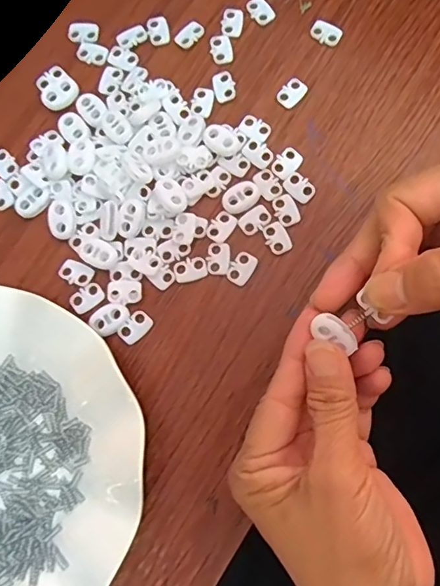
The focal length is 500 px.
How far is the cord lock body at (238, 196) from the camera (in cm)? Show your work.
Edges: (223, 208), (257, 186)
True size ≈ 2.3 cm
Size in the image = sqrt((257 - 223)^2 + (208 - 186)^2) = 40 px
Distance from the camera = focal length * true size / size in the image = 500 * 2.3 / 40 = 28.8 cm
